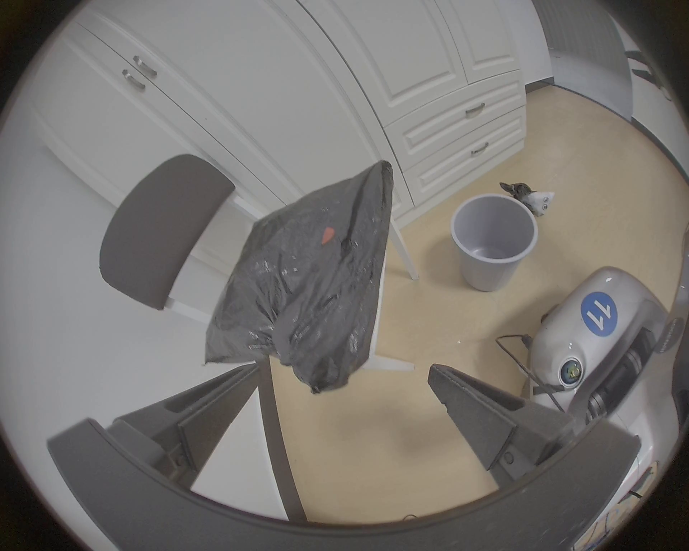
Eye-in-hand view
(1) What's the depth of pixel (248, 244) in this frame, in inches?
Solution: about 16.2 in
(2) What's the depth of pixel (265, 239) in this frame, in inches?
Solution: about 13.9 in
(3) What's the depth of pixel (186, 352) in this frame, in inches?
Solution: about 21.6 in
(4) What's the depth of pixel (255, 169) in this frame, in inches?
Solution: about 18.5 in
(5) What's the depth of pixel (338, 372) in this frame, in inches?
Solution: about 7.0 in
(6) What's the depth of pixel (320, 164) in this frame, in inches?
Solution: about 20.5 in
